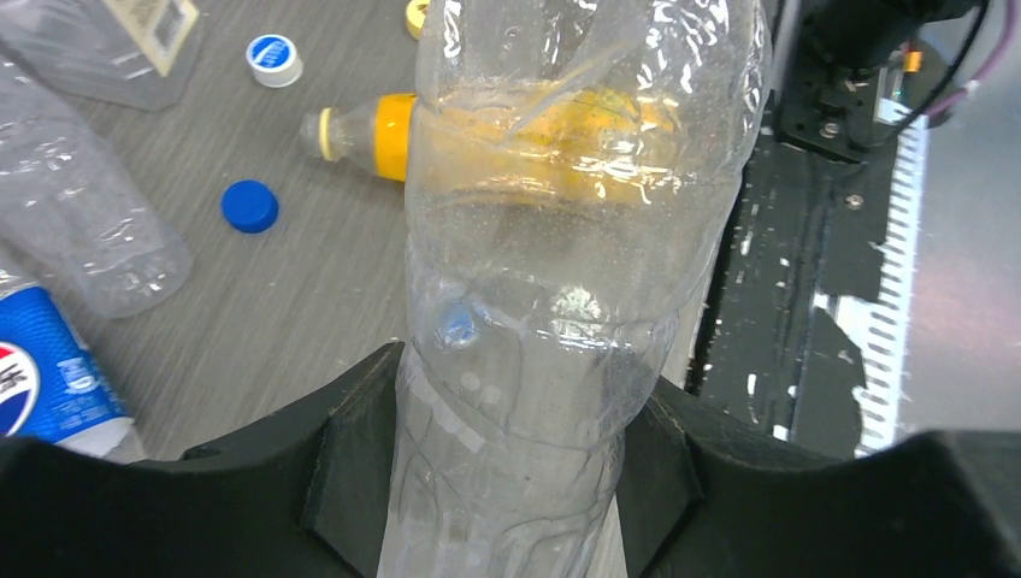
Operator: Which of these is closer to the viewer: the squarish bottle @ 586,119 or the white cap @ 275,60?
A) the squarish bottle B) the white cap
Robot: A
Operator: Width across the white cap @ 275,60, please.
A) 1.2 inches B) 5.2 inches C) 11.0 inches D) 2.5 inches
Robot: A
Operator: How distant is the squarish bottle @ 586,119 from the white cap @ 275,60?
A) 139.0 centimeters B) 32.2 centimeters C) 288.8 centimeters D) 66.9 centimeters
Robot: B
